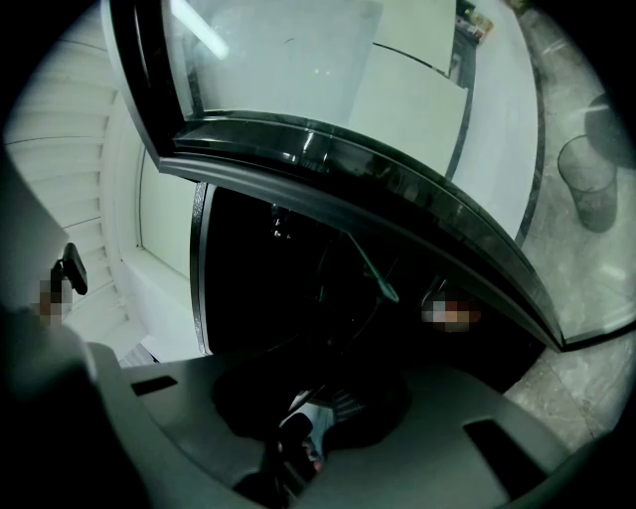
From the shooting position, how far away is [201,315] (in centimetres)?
20.0

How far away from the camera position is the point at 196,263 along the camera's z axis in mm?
172

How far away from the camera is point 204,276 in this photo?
0.588ft

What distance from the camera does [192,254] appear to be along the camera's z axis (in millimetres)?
168

